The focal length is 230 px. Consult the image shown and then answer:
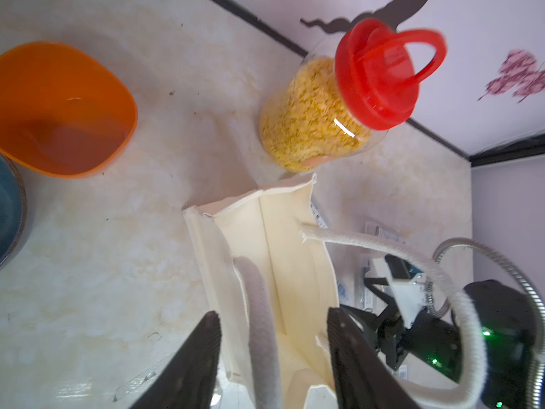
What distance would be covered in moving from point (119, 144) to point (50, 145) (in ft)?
0.216

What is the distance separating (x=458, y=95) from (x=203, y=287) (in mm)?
683

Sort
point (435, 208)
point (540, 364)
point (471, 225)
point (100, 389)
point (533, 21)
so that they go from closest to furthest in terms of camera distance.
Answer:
point (540, 364) < point (100, 389) < point (533, 21) < point (435, 208) < point (471, 225)

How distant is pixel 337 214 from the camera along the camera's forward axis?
1.471ft

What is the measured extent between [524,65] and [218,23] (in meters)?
0.602

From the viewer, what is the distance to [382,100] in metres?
0.222

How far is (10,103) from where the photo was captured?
21.0 centimetres

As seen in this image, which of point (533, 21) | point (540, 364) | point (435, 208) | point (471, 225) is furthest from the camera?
point (471, 225)

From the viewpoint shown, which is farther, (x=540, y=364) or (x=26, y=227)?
(x=26, y=227)

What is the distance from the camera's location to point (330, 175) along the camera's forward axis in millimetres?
448

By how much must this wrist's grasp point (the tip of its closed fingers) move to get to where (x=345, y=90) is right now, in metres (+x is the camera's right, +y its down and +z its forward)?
(0.074, -0.155, 0.132)

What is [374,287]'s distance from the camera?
1.385 feet

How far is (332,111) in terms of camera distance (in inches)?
10.36

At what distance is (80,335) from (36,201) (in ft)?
0.479

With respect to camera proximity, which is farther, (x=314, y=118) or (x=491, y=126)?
(x=491, y=126)

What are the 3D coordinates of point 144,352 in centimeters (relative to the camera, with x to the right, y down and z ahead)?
(-15.6, 16.9, 28.3)

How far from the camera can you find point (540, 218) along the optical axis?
63.2cm

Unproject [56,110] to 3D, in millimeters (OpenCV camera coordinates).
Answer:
(-246, -100, 254)

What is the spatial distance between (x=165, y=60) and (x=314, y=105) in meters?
0.223

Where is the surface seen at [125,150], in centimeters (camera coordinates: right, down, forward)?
(-18.7, -6.5, 28.7)

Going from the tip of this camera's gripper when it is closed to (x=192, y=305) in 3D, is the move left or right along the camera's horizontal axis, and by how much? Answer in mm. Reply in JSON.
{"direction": "left", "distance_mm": 107}

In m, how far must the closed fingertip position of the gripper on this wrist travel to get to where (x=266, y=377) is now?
0.016

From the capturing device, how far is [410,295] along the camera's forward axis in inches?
11.94

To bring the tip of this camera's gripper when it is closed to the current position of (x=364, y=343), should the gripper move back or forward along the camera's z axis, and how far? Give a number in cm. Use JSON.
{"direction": "back", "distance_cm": 1.9}

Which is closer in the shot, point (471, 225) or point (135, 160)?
point (135, 160)

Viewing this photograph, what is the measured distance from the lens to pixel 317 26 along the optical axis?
1.401 feet

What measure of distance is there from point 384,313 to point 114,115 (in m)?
0.436
